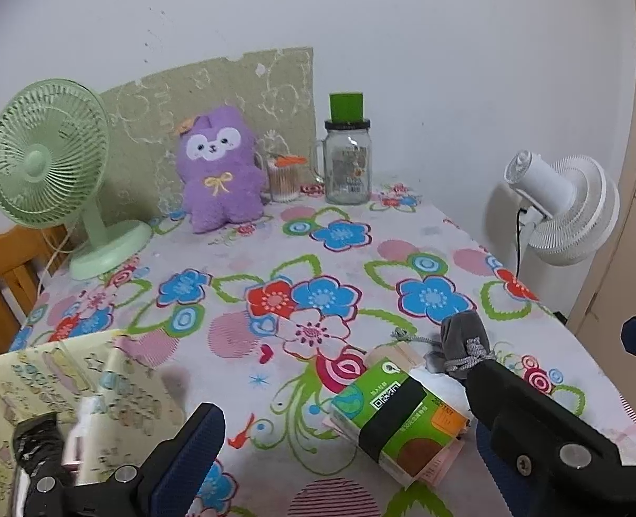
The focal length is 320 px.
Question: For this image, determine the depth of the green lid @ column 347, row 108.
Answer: approximately 46.6 centimetres

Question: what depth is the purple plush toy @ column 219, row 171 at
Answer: approximately 48.2 centimetres

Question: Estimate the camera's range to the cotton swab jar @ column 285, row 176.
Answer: approximately 55.3 centimetres

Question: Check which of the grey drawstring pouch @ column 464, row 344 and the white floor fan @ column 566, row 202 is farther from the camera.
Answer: the white floor fan

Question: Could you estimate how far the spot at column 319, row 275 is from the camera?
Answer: approximately 36.7 centimetres

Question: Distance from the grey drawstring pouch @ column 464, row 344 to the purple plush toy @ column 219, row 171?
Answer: approximately 42.7 centimetres

